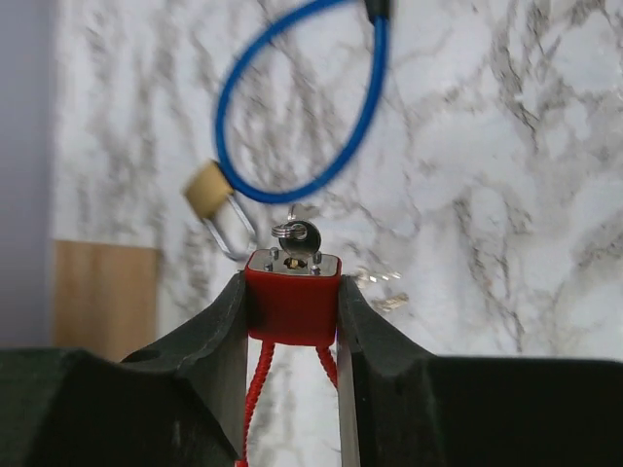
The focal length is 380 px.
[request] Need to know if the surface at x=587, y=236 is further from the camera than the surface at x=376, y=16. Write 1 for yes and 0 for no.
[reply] 0
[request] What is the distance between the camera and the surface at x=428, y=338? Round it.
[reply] approximately 32 cm
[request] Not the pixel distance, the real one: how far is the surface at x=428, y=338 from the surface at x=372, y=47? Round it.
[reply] approximately 26 cm
